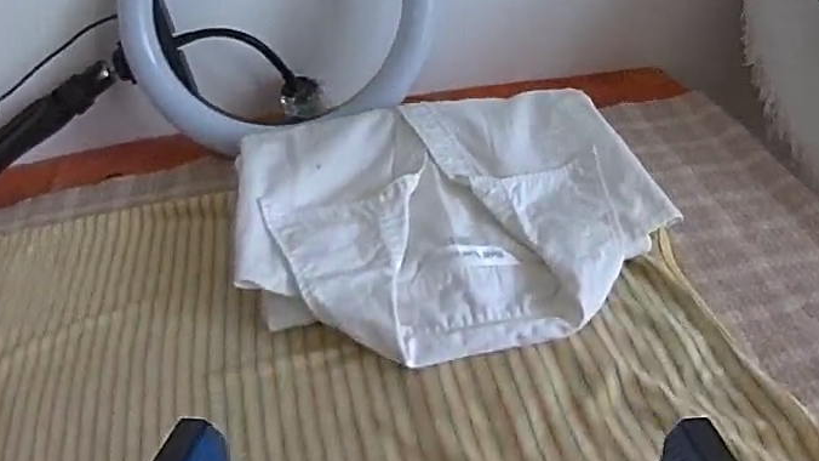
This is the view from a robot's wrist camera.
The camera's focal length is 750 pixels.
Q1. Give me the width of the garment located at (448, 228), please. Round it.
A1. 26 cm

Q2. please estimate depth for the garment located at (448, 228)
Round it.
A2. 44 cm

